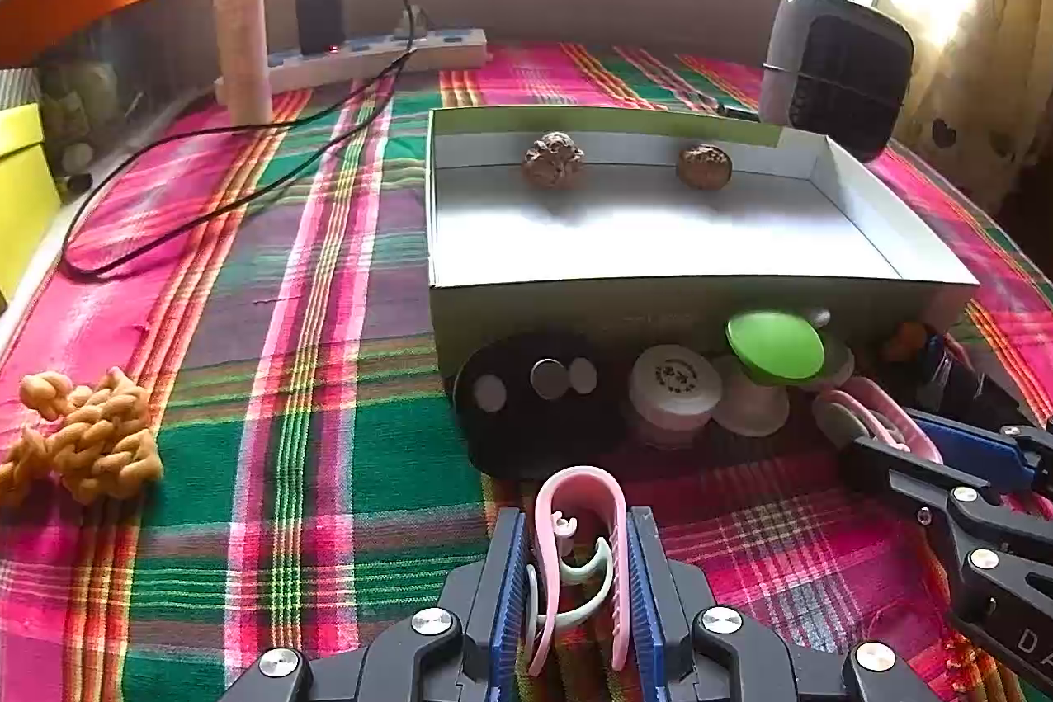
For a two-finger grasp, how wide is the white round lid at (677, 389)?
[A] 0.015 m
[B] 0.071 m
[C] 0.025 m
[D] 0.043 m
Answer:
C
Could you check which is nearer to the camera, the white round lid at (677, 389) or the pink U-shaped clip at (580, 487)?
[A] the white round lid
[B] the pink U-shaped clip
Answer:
B
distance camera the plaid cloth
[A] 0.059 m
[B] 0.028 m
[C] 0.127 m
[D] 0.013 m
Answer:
C
